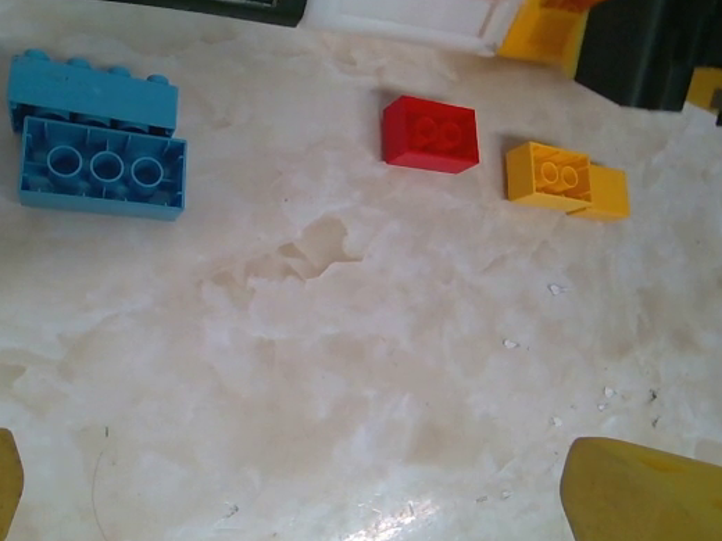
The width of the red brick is 4 centimeters.
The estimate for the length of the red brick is 5 centimeters.
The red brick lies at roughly 29 centimeters from the camera.
